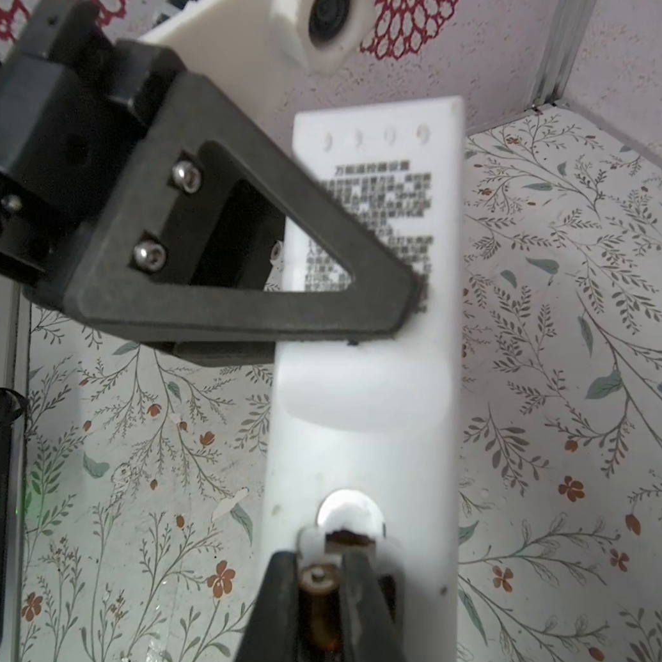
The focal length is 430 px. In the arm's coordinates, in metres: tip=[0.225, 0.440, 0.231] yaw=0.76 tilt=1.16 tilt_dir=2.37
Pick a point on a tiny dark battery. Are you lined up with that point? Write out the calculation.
Tiny dark battery: pixel (316, 577)
Spot straight below the gripper: (315, 576)
Error right in the picture ≈ 0.001 m
Error up in the picture ≈ -0.003 m
Picture right, in the arm's axes = (cos(yaw), sin(yaw)) = (cos(0.76), sin(0.76)) = (0.725, 0.689)
Picture up, in the arm's axes = (-sin(yaw), cos(yaw)) = (-0.689, 0.725)
Move = error right * picture right + error up * picture up = 0.001 * (0.725, 0.689) + (-0.003) * (-0.689, 0.725) = (0.003, -0.001) m
New position = tip + move = (0.225, 0.440) + (0.003, -0.001) = (0.228, 0.439) m
Distance to move = sqrt(0.003^2 + (-0.001)^2) = 0.003 m
Lined up (within 0.02 m)? 0.003 < 0.02, so yes
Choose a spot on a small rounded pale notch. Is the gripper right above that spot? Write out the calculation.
Small rounded pale notch: pixel (342, 507)
Spot straight below the gripper: (315, 576)
Error right in the picture ≈ 0.006 m
Error up in the picture ≈ 0.012 m
Picture right, in the arm's axes = (cos(yaw), sin(yaw)) = (cos(0.76), sin(0.76)) = (0.725, 0.689)
Picture up, in the arm's axes = (-sin(yaw), cos(yaw)) = (-0.689, 0.725)
Move = error right * picture right + error up * picture up = 0.006 * (0.725, 0.689) + 0.012 * (-0.689, 0.725) = (-0.004, 0.013) m
New position = tip + move = (0.225, 0.440) + (-0.004, 0.013) = (0.221, 0.453) m
Distance to move = sqrt((-0.004)^2 + 0.013^2) = 0.014 m
Lined up (within 0.02 m)? 0.014 < 0.02, so yes
